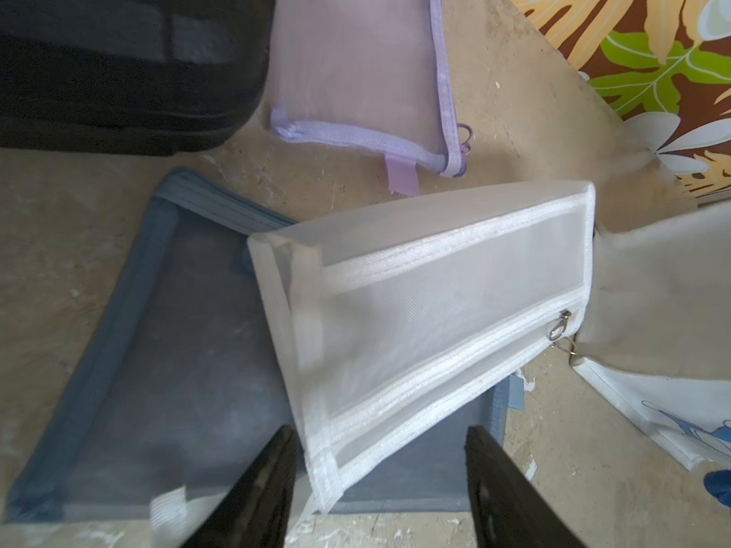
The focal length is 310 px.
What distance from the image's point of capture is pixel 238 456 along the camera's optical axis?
0.13 meters

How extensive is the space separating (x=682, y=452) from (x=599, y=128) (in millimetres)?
375

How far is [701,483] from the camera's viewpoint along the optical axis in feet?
1.28

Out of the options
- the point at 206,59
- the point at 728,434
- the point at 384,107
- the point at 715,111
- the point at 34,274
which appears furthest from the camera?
the point at 715,111

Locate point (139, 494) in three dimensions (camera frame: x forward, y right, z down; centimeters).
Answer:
(11.4, -8.0, 7.3)

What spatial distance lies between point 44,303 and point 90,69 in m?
0.08

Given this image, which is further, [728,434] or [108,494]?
[728,434]

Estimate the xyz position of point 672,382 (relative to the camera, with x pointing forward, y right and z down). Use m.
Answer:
(0.221, 0.234, 0.077)

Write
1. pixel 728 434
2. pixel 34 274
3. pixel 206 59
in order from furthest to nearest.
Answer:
pixel 728 434 → pixel 34 274 → pixel 206 59

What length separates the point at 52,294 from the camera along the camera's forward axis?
109 mm

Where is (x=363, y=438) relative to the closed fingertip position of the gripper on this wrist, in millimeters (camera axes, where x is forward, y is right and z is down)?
(33, -6, 14)

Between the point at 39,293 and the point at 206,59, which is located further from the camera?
the point at 39,293

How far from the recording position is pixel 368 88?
0.18 metres

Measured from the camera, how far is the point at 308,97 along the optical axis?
6.39 inches

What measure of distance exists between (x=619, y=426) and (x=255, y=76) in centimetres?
40.4

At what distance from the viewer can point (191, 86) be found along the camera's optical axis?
88 millimetres

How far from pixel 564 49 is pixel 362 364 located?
1.361 ft

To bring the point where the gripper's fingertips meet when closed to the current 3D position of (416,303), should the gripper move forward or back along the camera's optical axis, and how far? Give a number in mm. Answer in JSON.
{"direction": "forward", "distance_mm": 31}

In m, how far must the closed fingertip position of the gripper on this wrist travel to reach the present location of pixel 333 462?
0.04

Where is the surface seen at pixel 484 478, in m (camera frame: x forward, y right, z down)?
(0.080, 0.031, 0.051)

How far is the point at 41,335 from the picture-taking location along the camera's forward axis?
0.11 meters

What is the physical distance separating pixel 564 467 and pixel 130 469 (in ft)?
0.94

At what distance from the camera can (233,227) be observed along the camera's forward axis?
137 mm

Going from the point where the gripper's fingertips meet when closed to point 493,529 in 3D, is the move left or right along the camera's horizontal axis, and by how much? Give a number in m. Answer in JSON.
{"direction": "right", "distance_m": 0.027}

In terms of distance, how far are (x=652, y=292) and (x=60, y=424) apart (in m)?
0.38

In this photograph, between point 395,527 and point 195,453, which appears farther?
point 395,527

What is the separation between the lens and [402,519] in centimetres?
16.4
